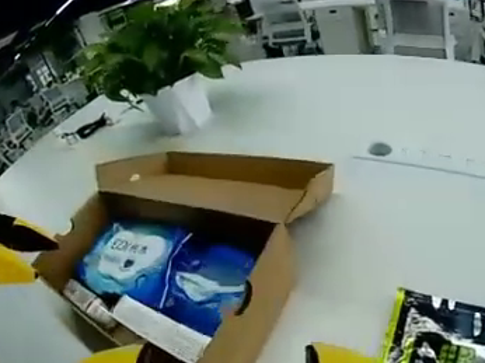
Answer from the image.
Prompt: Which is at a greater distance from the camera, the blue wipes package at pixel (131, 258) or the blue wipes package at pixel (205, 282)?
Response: the blue wipes package at pixel (131, 258)

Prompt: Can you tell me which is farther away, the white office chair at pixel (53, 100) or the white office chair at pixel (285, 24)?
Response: the white office chair at pixel (53, 100)

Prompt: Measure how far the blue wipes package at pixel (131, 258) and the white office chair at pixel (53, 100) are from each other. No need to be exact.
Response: 5.75 meters

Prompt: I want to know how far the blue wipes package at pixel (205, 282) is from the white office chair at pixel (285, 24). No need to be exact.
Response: 3.27 meters

